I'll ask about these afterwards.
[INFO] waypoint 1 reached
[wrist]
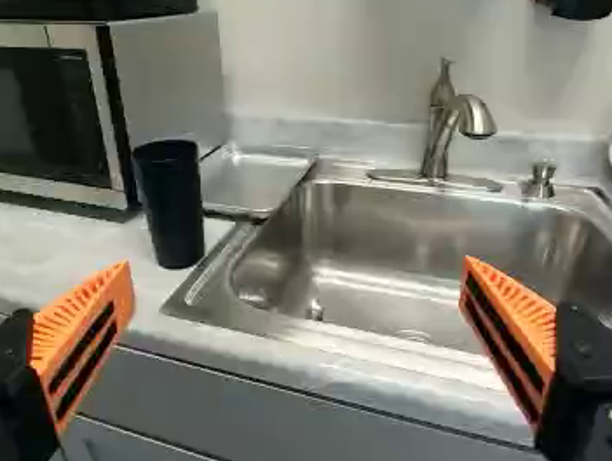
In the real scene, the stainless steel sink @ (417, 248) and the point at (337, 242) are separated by 0.164 meters, point to point.
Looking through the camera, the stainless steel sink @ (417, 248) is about 0.856 meters away.
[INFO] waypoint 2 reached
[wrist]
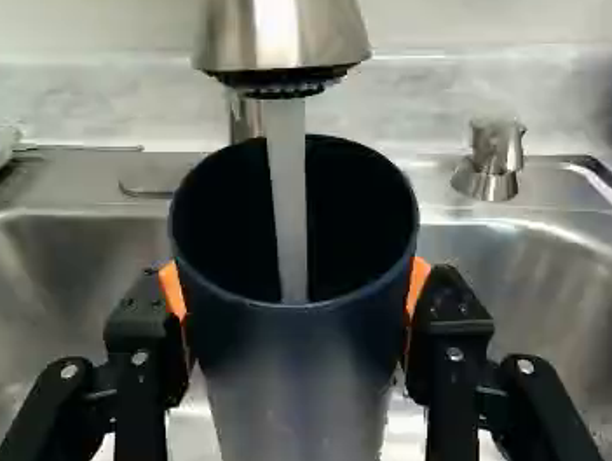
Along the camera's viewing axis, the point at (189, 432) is 0.403 meters out.
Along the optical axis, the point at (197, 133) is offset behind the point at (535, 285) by 0.104 meters.
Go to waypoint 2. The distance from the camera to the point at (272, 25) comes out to 0.103 meters.
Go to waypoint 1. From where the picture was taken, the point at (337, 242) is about 0.898 meters away.
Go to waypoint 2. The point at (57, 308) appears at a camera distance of 0.389 meters.
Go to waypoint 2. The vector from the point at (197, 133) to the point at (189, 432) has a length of 0.288 meters.
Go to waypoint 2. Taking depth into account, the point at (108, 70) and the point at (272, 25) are 0.369 meters apart.
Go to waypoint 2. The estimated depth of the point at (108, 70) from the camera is 0.399 meters.
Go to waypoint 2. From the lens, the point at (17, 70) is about 0.402 meters away.
